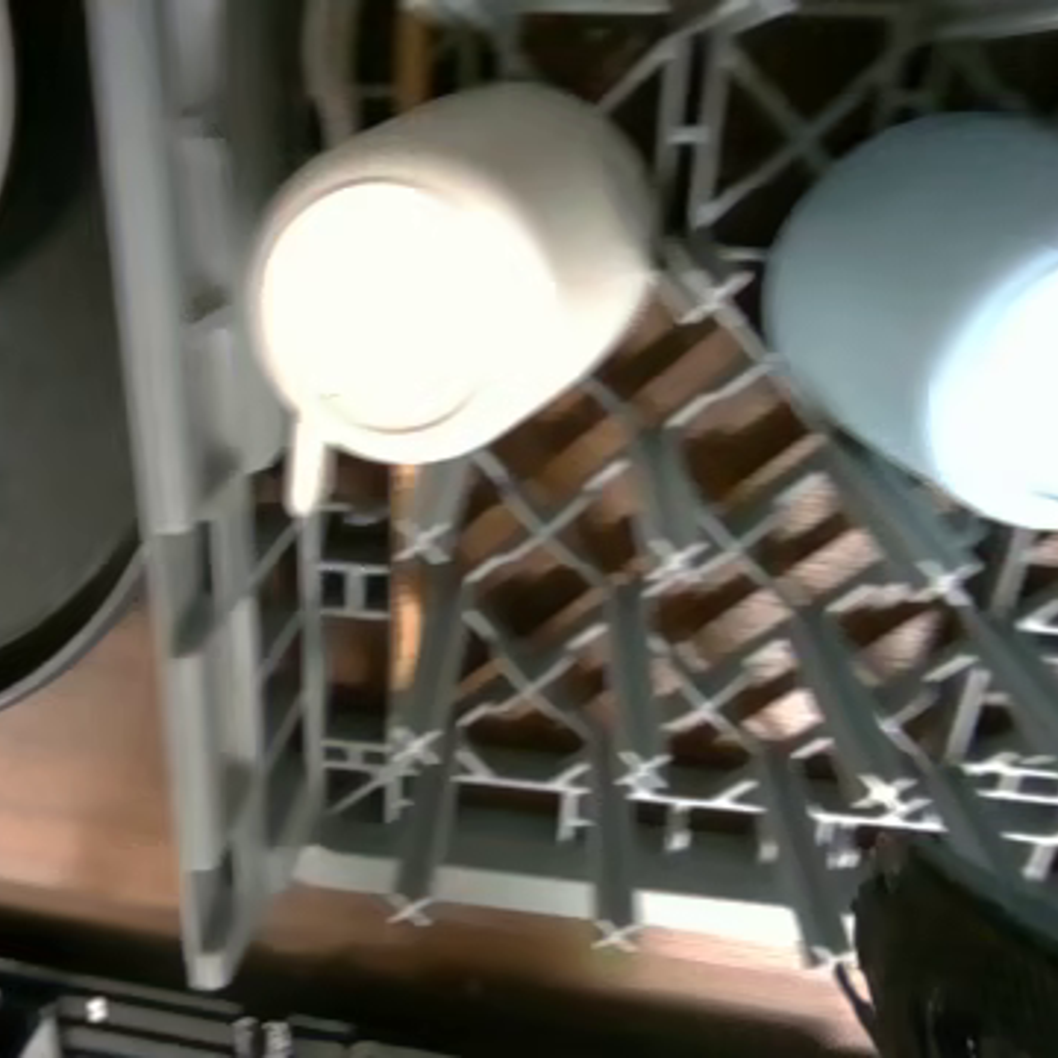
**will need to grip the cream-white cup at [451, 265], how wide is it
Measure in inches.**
Probably around 2.3 inches.

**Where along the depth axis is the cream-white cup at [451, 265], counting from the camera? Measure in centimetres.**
About 16.2 centimetres from the camera.

